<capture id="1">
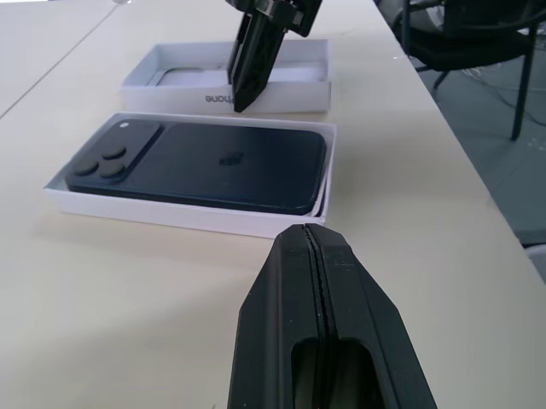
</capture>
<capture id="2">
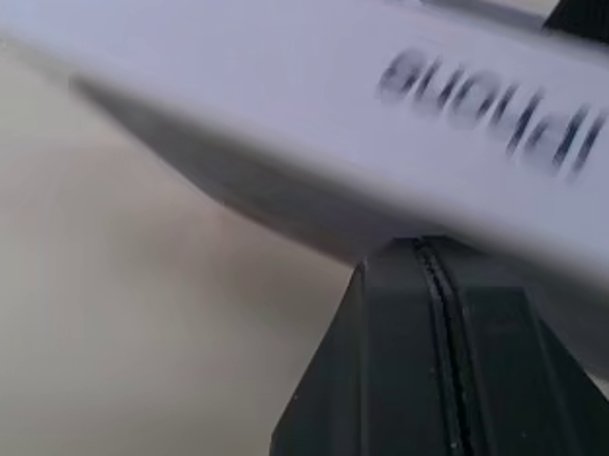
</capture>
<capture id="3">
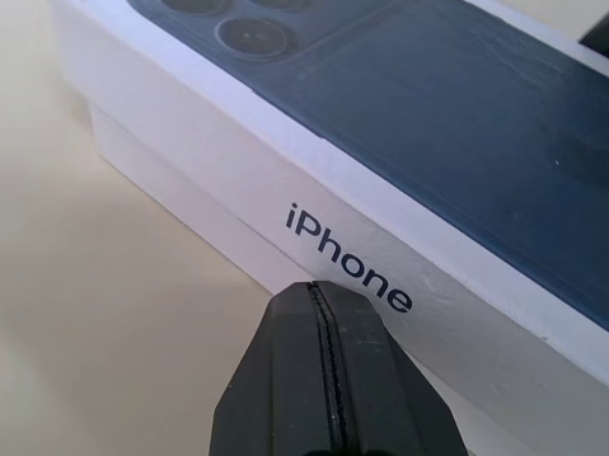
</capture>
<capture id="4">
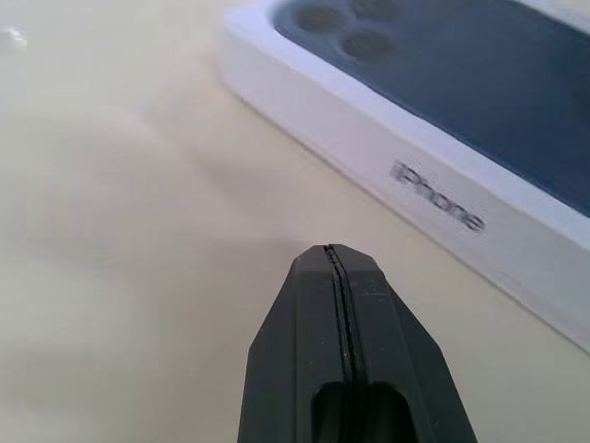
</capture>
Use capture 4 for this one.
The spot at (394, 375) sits 5.9 centimeters from the camera.
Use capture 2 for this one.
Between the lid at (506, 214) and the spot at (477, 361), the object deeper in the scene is the lid at (506, 214).
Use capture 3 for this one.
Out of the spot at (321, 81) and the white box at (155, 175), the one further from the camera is the white box at (155, 175).
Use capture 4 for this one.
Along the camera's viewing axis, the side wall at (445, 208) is 10.1 centimeters out.
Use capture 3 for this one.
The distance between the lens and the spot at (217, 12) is 10.7 centimeters.
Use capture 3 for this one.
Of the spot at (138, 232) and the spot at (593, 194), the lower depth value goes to the spot at (593, 194).
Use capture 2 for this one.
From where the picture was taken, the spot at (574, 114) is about 8.8 centimeters away.
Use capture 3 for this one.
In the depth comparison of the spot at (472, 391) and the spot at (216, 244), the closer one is the spot at (472, 391).
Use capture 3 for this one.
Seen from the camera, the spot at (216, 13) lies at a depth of 10.6 centimeters.
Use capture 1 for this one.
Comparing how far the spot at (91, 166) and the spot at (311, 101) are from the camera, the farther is the spot at (311, 101).
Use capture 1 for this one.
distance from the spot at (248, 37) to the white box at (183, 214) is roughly 13.4 centimeters
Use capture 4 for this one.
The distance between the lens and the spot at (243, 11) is 11.6 centimeters.
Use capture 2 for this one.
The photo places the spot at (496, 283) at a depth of 7.4 centimeters.
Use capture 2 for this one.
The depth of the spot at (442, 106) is 9.4 centimeters.
